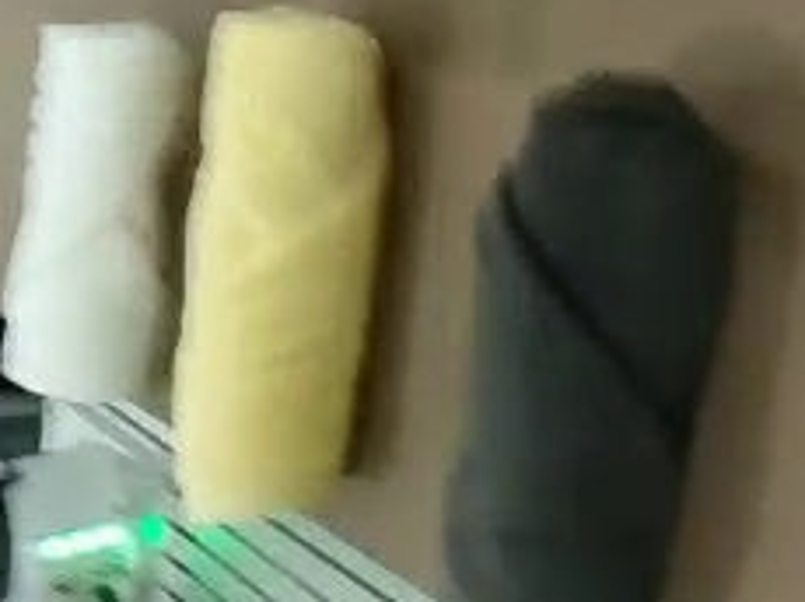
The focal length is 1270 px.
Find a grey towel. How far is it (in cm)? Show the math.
Position in the image: (593, 383)
Edges: (472, 381), (702, 406)
Apparent span = √((702 - 472)² + (406 - 381)²) = 231 px
True span ≈ 7.7 cm
Distance = focal length · true span / apparent span = 1270 · 7.7 / 231 = 42.3 cm
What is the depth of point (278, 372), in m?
0.54
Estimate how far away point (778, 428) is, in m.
0.41
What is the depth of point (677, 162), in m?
0.38
